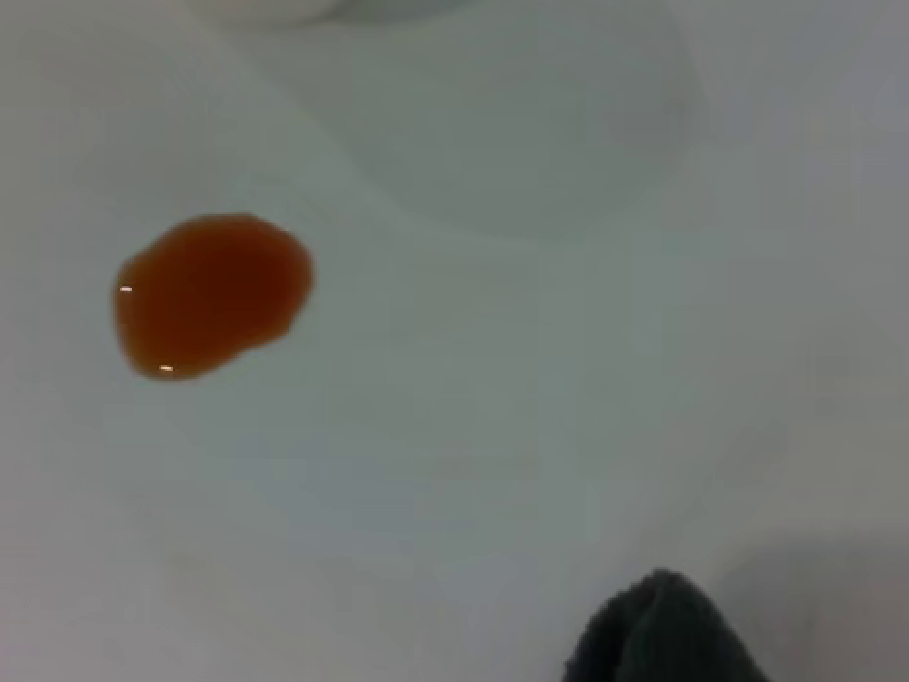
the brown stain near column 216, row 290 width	1.6 inches
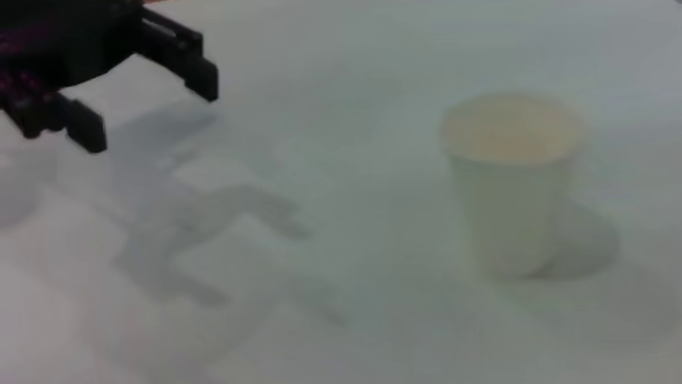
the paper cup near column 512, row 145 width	2.2 inches
